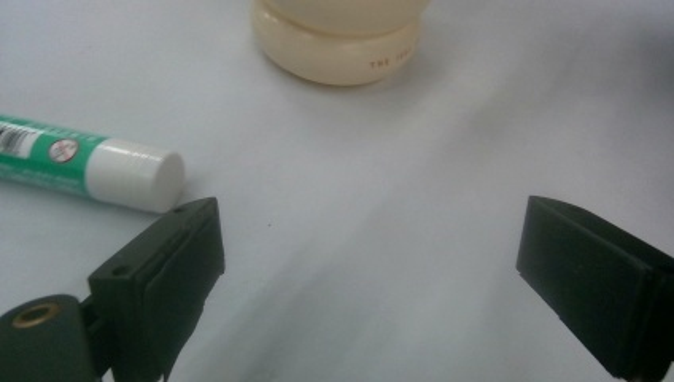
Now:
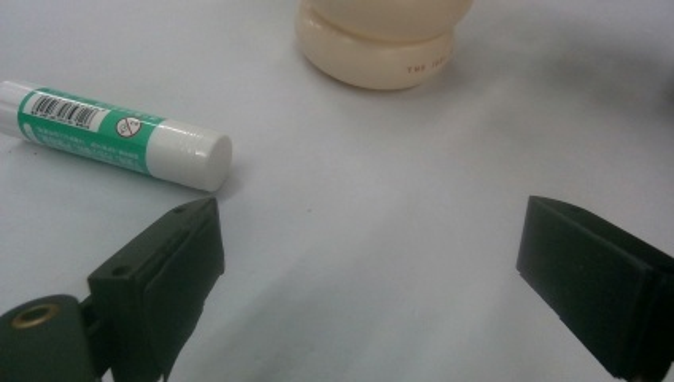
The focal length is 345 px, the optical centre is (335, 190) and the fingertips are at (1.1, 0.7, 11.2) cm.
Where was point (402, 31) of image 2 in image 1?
[363, 25]
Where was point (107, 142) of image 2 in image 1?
[41, 168]
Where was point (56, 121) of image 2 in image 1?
out of view
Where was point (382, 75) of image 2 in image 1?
[344, 71]
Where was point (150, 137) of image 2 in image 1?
[88, 160]
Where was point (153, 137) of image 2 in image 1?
[92, 160]
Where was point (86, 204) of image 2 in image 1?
[25, 234]
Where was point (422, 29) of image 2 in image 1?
[383, 22]
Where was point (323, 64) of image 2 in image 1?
[283, 60]
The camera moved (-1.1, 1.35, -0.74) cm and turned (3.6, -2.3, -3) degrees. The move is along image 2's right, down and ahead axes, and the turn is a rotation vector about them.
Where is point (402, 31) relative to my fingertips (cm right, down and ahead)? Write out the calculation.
In image 1: (363, 25)
Lens distortion: small
Without the rotation = (363, 25) rotated by (-3.6, 2.3, 3) degrees = (384, 52)
Parallax in y = 52 - 31 = 21 px
Pixels from centre = 52 - 190 = -138 px
Depth = (focal length * move down - pixels from centre * move ahead) / parallax = (345 * 1.35 - (-138) * (-0.74)) / 21 = (465.75 - 102.12) / 21 = 363.63 / 21 = 17.3 cm
Right of the camera = (x - centre x) * depth / focal length = (402 - 335) * 17.3 / 345 = 3.4 cm
Down from the camera = (y - centre y) * depth / focal length = (31 - 190) * 17.3 / 345 = -8.0 cm
From the fingertips = (right, down, depth) - fingertips = (3.4, -8.0, 17.3) - (1.1, 0.7, 11.2) = (2.3, -8.7, 6.1) cm
Between the fingers? no
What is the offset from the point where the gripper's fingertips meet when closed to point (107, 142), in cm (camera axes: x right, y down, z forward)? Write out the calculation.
In image 1: (41, 168)
Lens distortion: small
Without the rotation = (41, 168) rotated by (-3.6, 2.3, 3) degrees = (66, 176)
Parallax in x = 66 - 107 = -41 px
Pixels from centre = 66 - 335 = -269 px
Depth = (focal length * move right - pixels from centre * move ahead) / parallax = (345 * (-1.1) - (-269) * (-0.74)) / (-41) = (-379.5 - 199.06) / (-41) = -578.56 / (-41) = 14.1 cm
Right of the camera = (x - centre x) * depth / focal length = (107 - 335) * 14.1 / 345 = -9.3 cm
Down from the camera = (y - centre y) * depth / focal length = (142 - 190) * 14.1 / 345 = -2.0 cm
From the fingertips = (right, down, depth) - fingertips = (-9.3, -2.0, 14.1) - (1.1, 0.7, 11.2) = (-10.4, -2.7, 2.9) cm
Between the fingers? no
